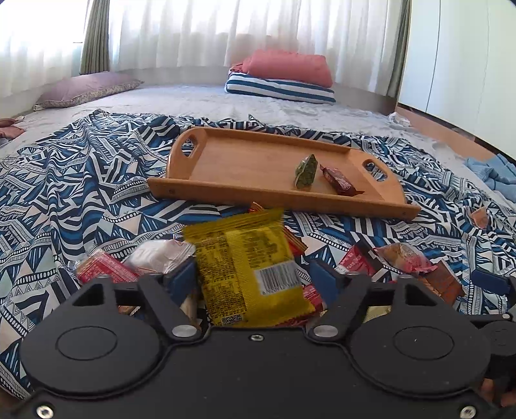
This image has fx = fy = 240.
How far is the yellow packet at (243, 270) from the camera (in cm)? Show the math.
Physical size ≈ 6.4 cm
Edge pixels: (201, 285), (292, 255)
Size in pixels = √((292 − 201)² + (285 − 255)²) = 96 px
Depth = focal length × physical size / size in pixels = 240 × 6.4 / 96 = 16.0 cm
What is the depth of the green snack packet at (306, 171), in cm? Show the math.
Physical size ≈ 2.9 cm
Edge pixels: (296, 168), (315, 174)
Size in pixels = √((315 − 296)² + (174 − 168)²) = 20 px
Depth = focal length × physical size / size in pixels = 240 × 2.9 / 20 = 34.8 cm
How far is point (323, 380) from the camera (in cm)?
4.2
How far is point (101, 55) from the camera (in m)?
1.201
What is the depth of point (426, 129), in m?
1.185
